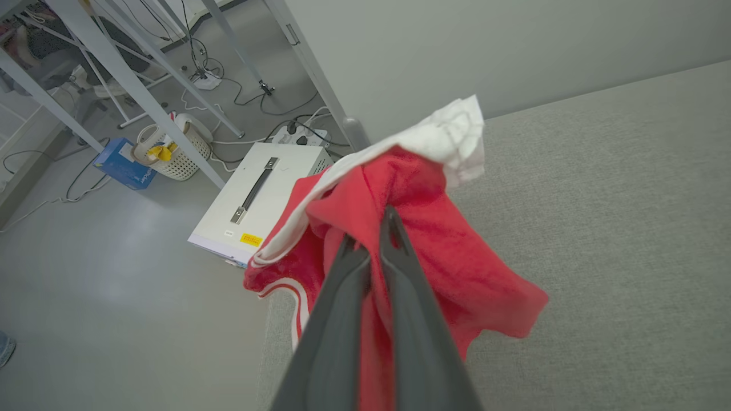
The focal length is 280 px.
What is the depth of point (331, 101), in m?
0.53
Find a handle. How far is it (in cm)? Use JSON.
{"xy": [258, 187], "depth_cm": 64.3}
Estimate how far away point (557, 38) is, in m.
0.41
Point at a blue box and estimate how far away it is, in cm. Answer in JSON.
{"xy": [123, 165], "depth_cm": 100.6}
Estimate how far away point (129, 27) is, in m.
0.78
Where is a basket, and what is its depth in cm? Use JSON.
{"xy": [171, 154], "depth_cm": 91.8}
